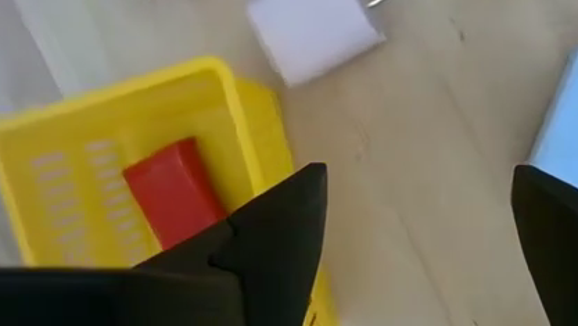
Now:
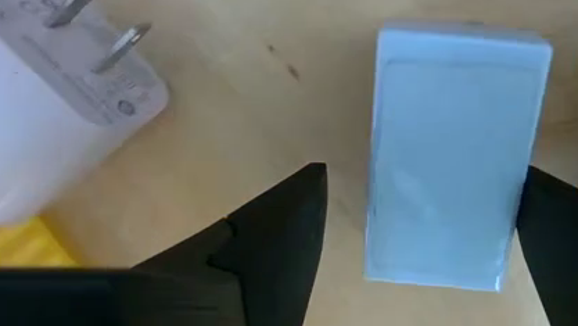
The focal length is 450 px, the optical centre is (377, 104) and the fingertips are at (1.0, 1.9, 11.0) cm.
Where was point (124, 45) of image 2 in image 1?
out of view
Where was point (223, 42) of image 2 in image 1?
[425, 13]
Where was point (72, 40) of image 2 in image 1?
out of view
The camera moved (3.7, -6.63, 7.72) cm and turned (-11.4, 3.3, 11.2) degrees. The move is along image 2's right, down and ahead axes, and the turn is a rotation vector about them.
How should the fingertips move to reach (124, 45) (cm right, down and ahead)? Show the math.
Same point in image 1: out of view, so can't triangulate
Estimated depth ≈ 10.5 cm
Right of the camera = (x − centre x) × depth ÷ focal length = (124 − 377) × 10.5 ÷ 450 = -5.9 cm
Down from the camera = (y − centre y) × depth ÷ focal length = (45 − 104) × 10.5 ÷ 450 = -1.4 cm
From the fingertips = (right, down, depth) − fingertips = (-5.9, -1.4, 10.5) − (1.0, 1.9, 11.0) = (-6.9, -3.3, -0.5) cm
Would the fingertips close on that exact spot? no
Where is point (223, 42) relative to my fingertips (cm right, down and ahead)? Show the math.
Same point in image 1: (425, 13)
Lens distortion: small
Corrected for the turn = (425, 13) rotated by (11.4, -3.3, -11.2) degrees = (372, -90)
Parallax in x = 372 − 223 = 149 px
Pixels from centre = 372 − 377 = -5 px
Depth = (focal length × move right − pixels from centre × move ahead) ÷ parallax = (450 × 3.7 − (-5) × 7.72) ÷ 149 = (1665 − (-38.6)) ÷ 149 = 1703.6 ÷ 149 = 11.4 cm
Right of the camera = (x − centre x) × depth ÷ focal length = (223 − 377) × 11.4 ÷ 450 = -3.9 cm
Down from the camera = (y − centre y) × depth ÷ focal length = (42 − 104) × 11.4 ÷ 450 = -1.6 cm
From the fingertips = (right, down, depth) − fingertips = (-3.9, -1.6, 11.4) − (1.0, 1.9, 11.0) = (-4.9, -3.5, 0.4) cm
Would the fingertips close on that exact spot? no
